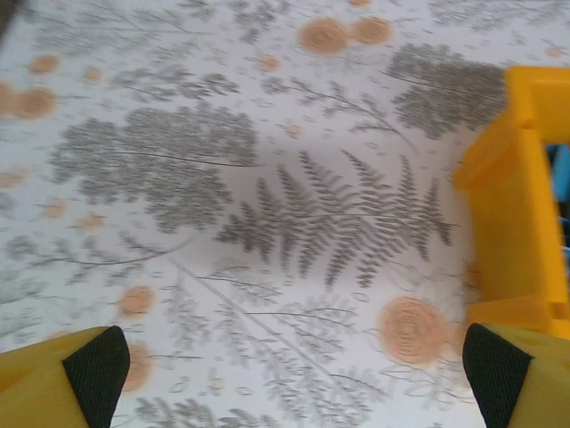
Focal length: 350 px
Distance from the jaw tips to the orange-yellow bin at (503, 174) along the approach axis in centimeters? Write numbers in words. eleven centimetres
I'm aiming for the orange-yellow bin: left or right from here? right
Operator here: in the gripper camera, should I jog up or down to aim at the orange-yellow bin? up
